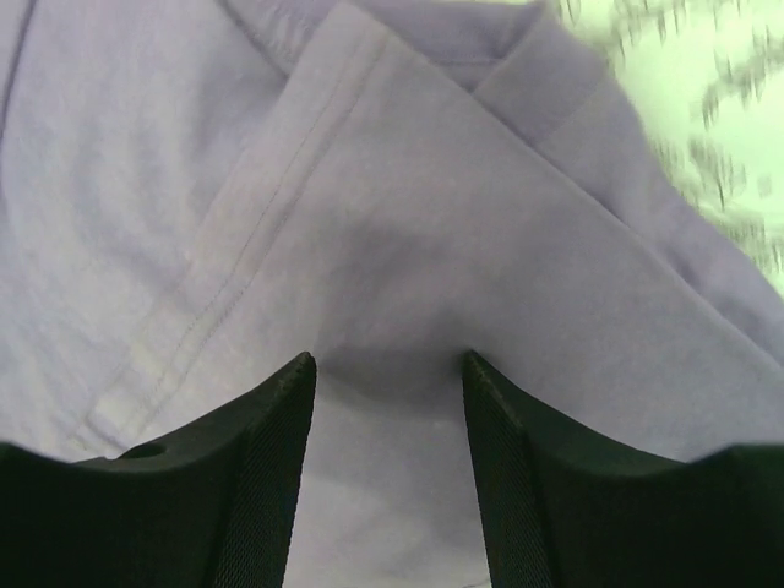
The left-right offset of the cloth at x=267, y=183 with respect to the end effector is 3.7 centimetres left.
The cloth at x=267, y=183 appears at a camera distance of 14.5 centimetres.
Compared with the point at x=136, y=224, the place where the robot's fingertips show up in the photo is lower.
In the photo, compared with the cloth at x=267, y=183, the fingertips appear lower.
